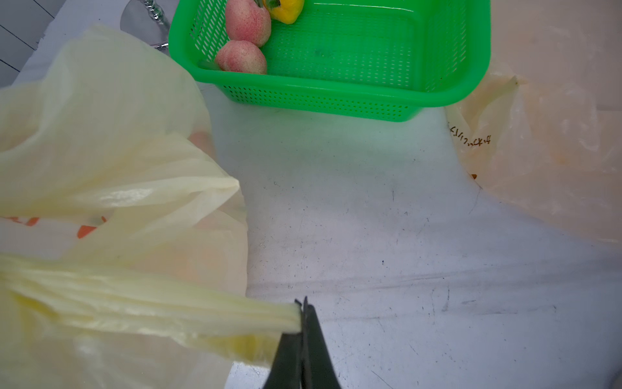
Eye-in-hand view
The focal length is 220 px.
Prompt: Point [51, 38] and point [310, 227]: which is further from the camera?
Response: point [51, 38]

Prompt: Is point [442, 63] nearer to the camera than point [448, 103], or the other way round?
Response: point [448, 103]

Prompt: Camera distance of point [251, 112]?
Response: ~35.6 cm

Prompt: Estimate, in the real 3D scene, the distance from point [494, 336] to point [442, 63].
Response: ~32.4 cm

